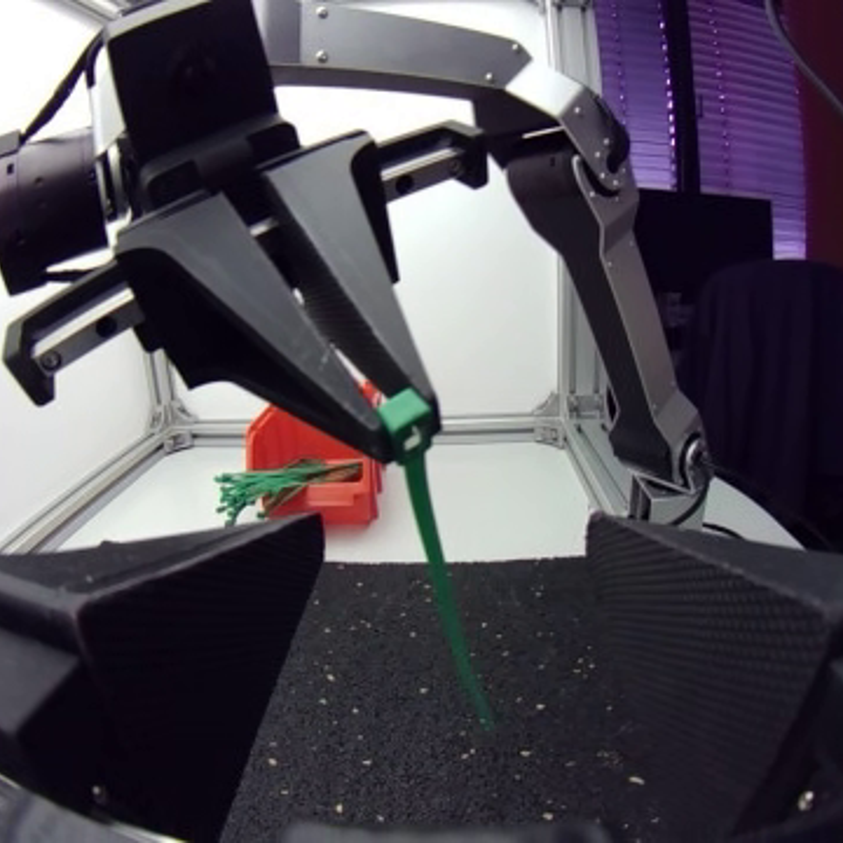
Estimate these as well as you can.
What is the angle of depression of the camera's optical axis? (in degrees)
18 degrees
